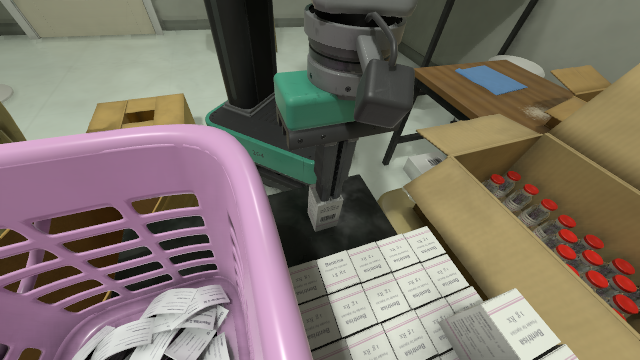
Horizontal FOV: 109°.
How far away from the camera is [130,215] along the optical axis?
0.185 m

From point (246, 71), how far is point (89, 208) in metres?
0.716

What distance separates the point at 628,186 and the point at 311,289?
18.03 inches

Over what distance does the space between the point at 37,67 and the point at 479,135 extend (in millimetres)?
2450

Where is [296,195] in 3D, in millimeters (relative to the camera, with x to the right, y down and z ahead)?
(-40, 26, 388)

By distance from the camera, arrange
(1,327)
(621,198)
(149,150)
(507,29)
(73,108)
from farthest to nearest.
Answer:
(507,29) → (73,108) → (621,198) → (1,327) → (149,150)

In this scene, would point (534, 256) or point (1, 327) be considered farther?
point (534, 256)

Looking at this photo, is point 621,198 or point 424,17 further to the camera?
point 424,17

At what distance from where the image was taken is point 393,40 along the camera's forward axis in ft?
0.339

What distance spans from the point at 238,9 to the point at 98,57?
171.6 cm

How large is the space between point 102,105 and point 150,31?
4.861 ft

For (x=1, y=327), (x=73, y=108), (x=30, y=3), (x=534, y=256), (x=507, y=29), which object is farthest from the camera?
(x=30, y=3)

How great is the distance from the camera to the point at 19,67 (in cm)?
146.4

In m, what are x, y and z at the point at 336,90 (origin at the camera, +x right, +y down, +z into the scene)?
(0.012, -0.065, 0.166)

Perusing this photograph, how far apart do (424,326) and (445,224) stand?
5.27 inches

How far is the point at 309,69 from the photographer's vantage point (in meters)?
0.174

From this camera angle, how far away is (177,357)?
0.214m

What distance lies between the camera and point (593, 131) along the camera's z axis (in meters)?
0.351

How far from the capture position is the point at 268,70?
0.873 metres

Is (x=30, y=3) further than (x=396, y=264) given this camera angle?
Yes

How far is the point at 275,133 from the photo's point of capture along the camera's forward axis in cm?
81.2

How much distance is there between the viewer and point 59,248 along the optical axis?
7.15 inches

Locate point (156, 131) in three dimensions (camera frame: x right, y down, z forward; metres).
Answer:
(-0.109, -0.032, 0.153)
